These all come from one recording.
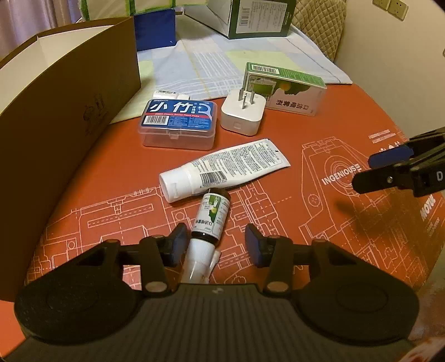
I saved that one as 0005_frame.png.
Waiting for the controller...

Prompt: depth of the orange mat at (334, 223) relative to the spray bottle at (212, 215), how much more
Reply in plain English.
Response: Depth difference is 32 mm.

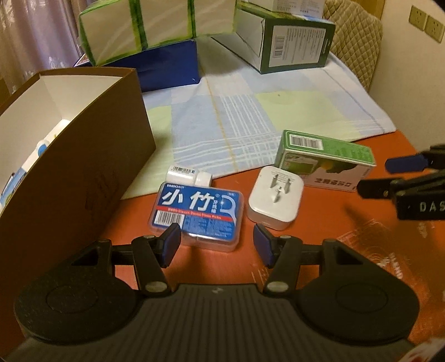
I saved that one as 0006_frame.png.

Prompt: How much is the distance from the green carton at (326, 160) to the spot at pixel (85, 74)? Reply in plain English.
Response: Around 299 mm.

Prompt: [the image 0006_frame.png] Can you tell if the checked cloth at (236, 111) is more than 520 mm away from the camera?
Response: no

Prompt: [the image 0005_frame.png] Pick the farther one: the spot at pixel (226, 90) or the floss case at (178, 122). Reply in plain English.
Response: The spot at pixel (226, 90) is further away.

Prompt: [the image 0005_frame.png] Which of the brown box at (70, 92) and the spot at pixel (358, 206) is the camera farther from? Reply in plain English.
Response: I think the spot at pixel (358, 206).

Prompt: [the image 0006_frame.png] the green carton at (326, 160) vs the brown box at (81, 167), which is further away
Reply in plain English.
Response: The green carton lies farther out.

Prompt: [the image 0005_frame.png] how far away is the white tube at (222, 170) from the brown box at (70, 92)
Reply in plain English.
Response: roughly 172 mm

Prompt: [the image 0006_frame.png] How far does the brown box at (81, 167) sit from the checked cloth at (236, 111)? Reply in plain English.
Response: Approximately 232 mm.

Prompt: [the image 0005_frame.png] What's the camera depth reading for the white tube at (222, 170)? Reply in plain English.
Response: It's roughly 197 mm from the lens.

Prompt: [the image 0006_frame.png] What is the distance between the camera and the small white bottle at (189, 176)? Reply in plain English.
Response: 212 mm.

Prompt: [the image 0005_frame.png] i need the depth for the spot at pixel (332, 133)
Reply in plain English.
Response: Approximately 269 mm.

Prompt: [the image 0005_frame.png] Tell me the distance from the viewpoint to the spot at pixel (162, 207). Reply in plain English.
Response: Maybe 188 mm.

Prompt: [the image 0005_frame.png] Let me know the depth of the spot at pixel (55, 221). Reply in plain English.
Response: I'd estimate 162 mm.

